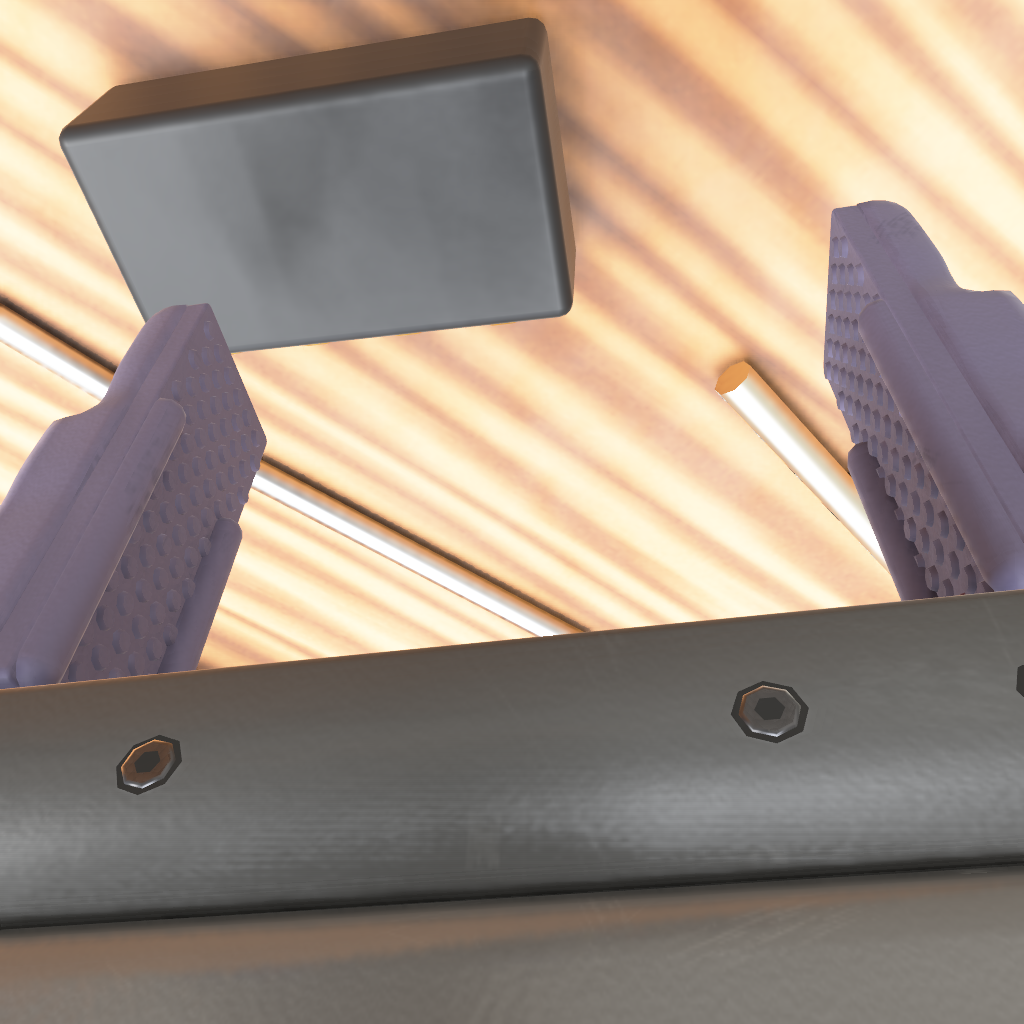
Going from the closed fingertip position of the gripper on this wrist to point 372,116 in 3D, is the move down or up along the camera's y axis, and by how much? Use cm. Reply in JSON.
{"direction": "up", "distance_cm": 4.1}

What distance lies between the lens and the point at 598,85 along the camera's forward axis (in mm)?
184

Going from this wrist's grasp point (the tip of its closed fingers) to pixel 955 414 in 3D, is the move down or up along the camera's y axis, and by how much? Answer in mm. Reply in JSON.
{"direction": "down", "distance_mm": 18}

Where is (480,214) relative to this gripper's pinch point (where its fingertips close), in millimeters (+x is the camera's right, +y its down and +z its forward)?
(-7, -27, 23)

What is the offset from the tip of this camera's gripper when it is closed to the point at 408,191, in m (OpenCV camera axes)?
(-0.021, -0.030, 0.021)

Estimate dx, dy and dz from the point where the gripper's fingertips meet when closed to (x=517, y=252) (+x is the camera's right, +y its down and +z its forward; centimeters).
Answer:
(-0.1, -2.1, 2.8)

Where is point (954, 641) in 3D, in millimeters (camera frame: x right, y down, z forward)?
(30, 9, 63)

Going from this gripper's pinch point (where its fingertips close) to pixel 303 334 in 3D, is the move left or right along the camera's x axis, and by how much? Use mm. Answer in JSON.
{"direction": "left", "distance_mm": 45}

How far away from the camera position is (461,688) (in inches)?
2.64

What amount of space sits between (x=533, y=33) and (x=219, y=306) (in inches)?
3.17

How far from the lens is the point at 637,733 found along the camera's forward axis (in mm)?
62

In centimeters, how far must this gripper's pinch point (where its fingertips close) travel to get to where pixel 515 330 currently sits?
7.3

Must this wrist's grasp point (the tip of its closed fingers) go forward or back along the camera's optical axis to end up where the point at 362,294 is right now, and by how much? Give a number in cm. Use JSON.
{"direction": "forward", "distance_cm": 3.6}

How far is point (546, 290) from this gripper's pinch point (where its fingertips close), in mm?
36

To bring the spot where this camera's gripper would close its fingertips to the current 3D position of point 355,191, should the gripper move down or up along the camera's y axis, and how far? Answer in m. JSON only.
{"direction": "up", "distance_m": 0.031}

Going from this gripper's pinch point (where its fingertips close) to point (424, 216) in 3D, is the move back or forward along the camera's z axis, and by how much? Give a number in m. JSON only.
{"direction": "forward", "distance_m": 0.024}

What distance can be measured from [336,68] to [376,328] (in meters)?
0.048

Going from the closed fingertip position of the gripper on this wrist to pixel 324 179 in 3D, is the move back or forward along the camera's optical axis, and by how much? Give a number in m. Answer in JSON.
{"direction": "forward", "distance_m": 0.021}

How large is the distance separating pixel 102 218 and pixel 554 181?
0.087 meters

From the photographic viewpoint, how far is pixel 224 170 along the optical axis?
0.172m
